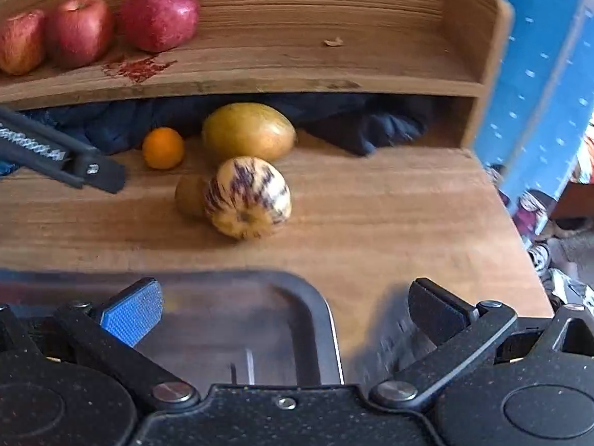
Which way should the orange located at (x=162, y=147) be pushed to move it toward the middle of the photo, right or left? right
Sharing only one half of the picture, right or left, which half would mostly leave out the small brown fruit located at (x=189, y=195)? right
